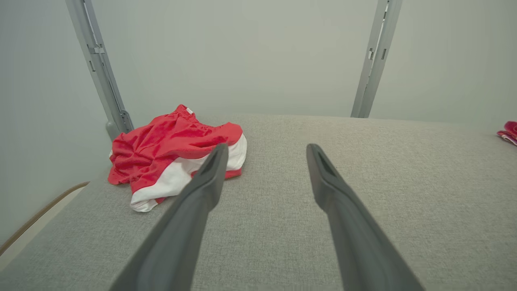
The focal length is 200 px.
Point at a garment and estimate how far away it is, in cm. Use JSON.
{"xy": [151, 169], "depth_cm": 26.3}
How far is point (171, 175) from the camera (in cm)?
25.5
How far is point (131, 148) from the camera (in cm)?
32.4
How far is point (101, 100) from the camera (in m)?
0.686
